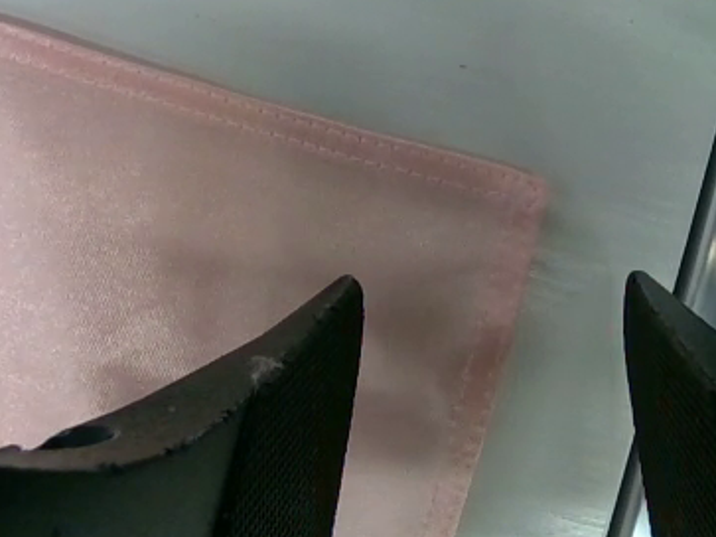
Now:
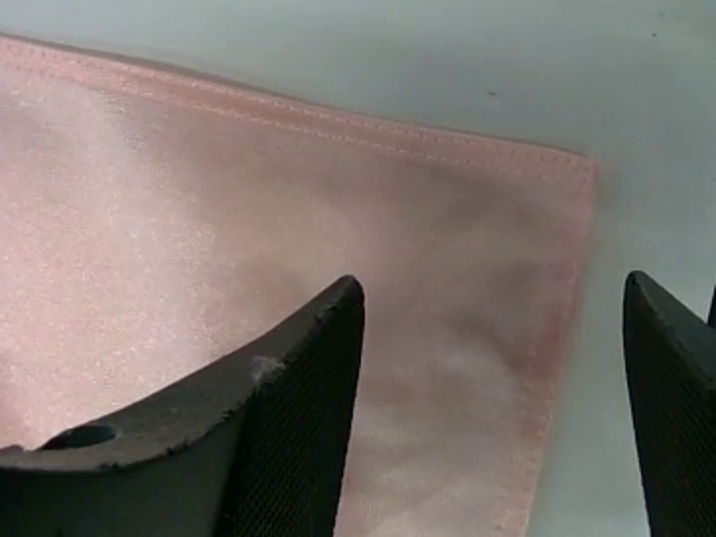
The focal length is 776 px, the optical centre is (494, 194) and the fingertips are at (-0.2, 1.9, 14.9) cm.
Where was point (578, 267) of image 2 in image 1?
[524, 278]
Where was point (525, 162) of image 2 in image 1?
[471, 176]
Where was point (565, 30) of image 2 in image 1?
[534, 14]
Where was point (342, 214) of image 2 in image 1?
[263, 214]
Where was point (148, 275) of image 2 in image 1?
[25, 268]
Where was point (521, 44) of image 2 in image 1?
[483, 30]
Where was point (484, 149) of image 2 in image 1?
[428, 158]
